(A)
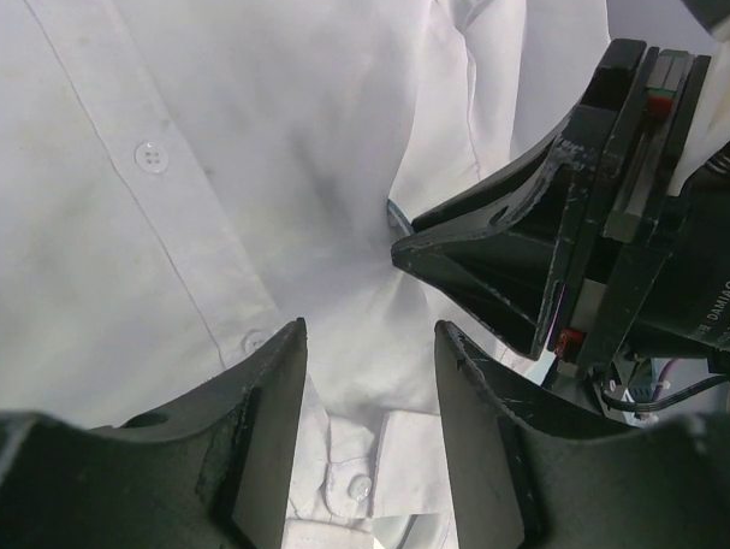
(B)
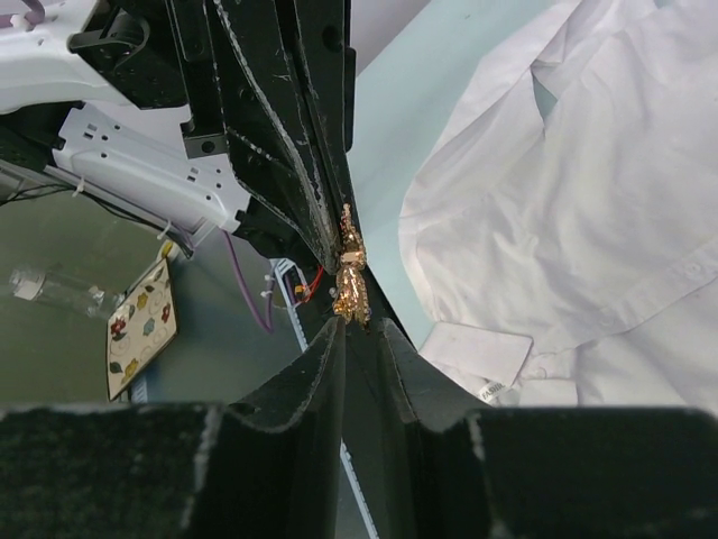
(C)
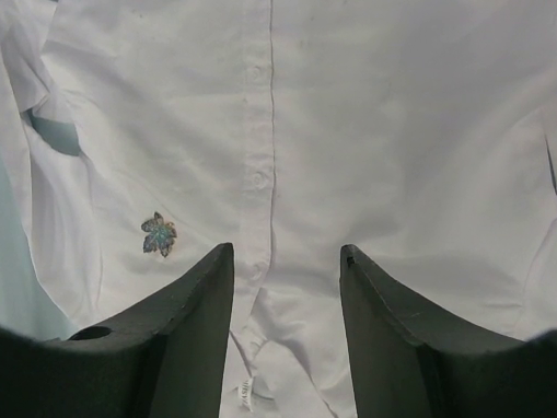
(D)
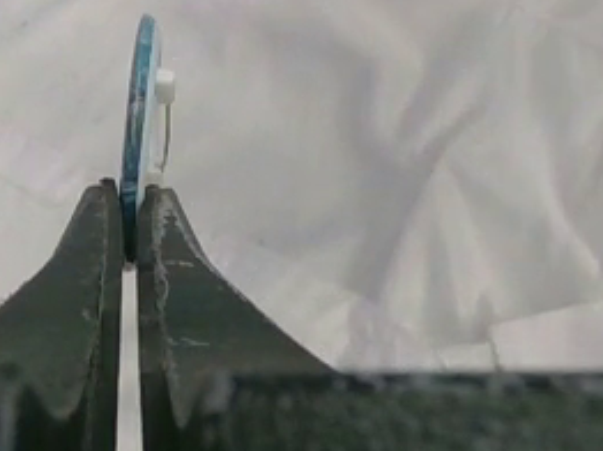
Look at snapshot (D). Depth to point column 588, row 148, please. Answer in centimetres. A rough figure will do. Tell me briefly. Looks like 46cm.
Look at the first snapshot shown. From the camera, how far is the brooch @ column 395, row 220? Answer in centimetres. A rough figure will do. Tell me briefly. 23cm.
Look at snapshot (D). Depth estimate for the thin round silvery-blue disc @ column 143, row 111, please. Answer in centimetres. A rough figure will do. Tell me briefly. Estimated at 15cm.
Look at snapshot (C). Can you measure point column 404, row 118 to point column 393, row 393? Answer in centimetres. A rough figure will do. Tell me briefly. About 23cm, straight-line.
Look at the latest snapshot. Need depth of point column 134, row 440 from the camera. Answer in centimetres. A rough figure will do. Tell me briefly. 9cm, roughly.
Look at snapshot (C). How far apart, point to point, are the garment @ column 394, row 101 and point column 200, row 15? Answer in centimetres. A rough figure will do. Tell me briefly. Roughly 18cm.
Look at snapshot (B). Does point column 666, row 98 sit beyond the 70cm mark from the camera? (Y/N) N
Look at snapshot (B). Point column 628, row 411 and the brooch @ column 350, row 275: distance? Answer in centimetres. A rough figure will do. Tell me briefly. Roughly 12cm in a straight line.
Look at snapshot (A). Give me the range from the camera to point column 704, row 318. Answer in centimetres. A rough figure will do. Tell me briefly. The depth is 13cm.
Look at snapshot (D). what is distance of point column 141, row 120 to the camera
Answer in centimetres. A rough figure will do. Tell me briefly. About 15cm.
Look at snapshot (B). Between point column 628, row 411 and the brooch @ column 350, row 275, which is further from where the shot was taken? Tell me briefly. the brooch @ column 350, row 275
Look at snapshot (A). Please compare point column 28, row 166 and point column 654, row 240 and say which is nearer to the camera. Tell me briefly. It looks like point column 654, row 240 is nearer.
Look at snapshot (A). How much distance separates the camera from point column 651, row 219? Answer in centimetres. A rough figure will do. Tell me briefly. About 11cm.
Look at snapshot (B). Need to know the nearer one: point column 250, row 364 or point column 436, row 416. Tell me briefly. Point column 436, row 416, by the look of it.
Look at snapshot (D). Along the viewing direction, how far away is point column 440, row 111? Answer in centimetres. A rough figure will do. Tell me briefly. Looks like 46cm.
